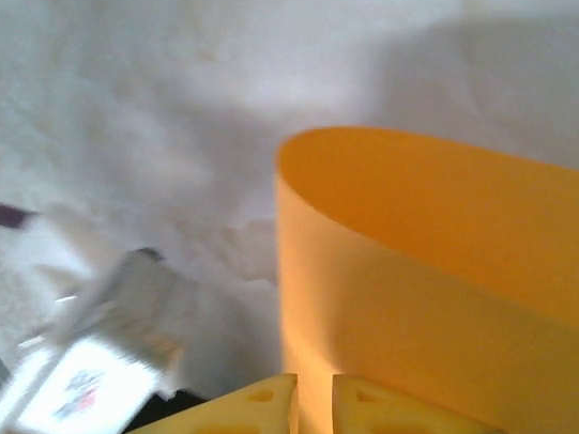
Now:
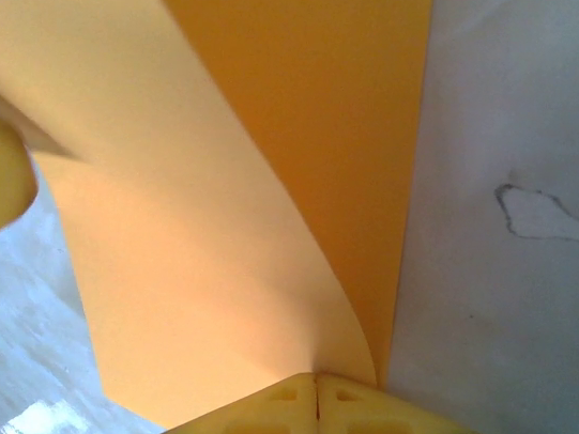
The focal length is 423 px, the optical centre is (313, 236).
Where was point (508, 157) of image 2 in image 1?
out of view
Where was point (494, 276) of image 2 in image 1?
out of view
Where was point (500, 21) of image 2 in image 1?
out of view
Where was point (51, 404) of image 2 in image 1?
out of view
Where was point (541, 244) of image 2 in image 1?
out of view
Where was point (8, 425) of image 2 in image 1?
out of view
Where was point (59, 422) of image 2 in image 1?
out of view
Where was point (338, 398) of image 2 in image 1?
on the gripper
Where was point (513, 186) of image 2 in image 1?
out of view
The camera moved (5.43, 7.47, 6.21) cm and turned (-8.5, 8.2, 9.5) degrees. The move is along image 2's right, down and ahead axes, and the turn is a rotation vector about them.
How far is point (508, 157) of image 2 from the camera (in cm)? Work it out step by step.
Same point in image 1: out of view, so can't triangulate
Estimated depth ≈ 5.5 cm
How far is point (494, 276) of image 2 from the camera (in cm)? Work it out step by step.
Same point in image 1: out of view, so can't triangulate
Estimated depth ≈ 6.3 cm
